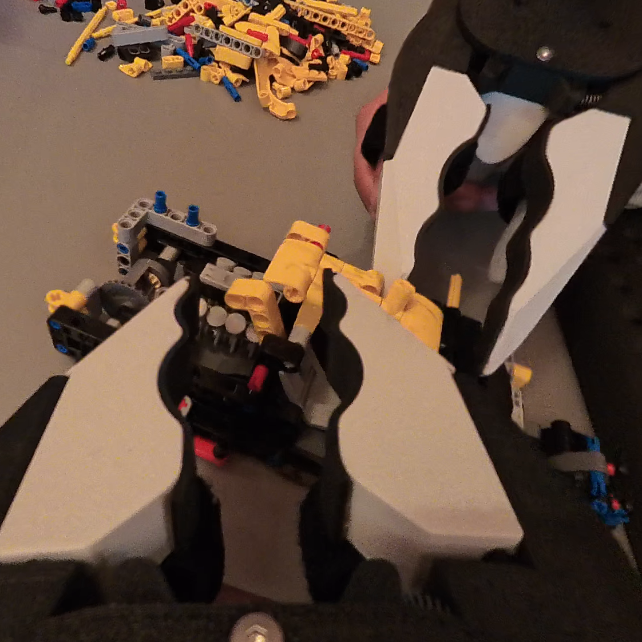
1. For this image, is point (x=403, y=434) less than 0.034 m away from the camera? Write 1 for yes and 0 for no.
0
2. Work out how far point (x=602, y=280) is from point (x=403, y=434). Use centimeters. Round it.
24 cm
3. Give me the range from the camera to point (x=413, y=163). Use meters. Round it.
0.17 m
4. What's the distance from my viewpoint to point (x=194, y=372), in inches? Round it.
6 in
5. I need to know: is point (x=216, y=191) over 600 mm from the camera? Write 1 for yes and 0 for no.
0
